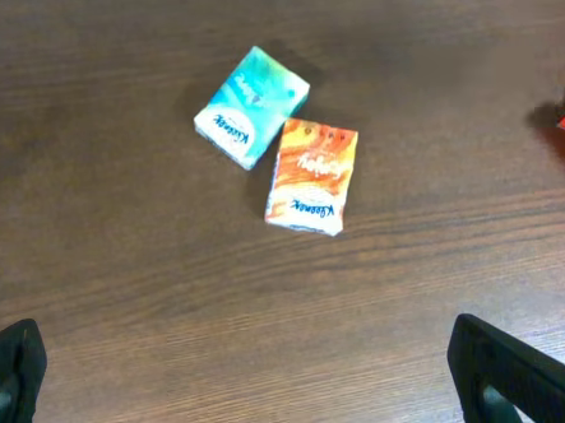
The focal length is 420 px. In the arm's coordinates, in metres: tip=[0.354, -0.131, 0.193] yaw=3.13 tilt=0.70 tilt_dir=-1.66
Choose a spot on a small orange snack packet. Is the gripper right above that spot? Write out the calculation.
Small orange snack packet: at (318, 147)
Going straight down, the gripper lands at: (228, 311)
Error right in the picture ~ 0.061 m
Error up in the picture ~ 0.113 m
Picture right, in the arm's axes = (cos(yaw), sin(yaw)) = (cos(3.13), sin(3.13)) = (-1.000, 0.012)
Picture up, in the arm's axes = (-sin(yaw), cos(yaw)) = (-0.012, -1.000)
Move = error right * picture right + error up * picture up = 0.061 * (-1.000, 0.012) + 0.113 * (-0.012, -1.000) = (-0.062, -0.112) m
Target = tip + move = (0.354, -0.131) + (-0.062, -0.112) = (0.292, -0.243) m
Distance to move = sqrt((-0.062)**2 + (-0.112)**2) = 0.128 m
Lined up (within 0.02 m)? 0.128 >= 0.02, so no
